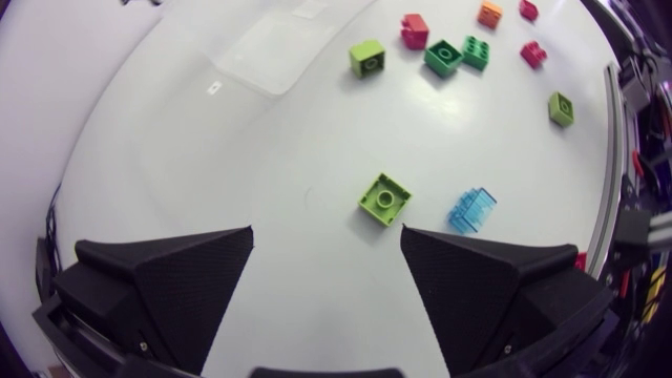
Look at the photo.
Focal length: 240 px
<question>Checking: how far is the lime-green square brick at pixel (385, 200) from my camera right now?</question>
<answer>approx. 19.6 cm</answer>
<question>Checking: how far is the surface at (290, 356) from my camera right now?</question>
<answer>approx. 17.4 cm</answer>
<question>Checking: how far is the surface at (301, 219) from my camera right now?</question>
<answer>approx. 20.7 cm</answer>
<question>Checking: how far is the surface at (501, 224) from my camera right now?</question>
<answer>approx. 17.4 cm</answer>
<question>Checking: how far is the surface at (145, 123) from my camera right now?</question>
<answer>approx. 28.1 cm</answer>
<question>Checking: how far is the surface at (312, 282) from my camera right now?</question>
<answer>approx. 19.1 cm</answer>
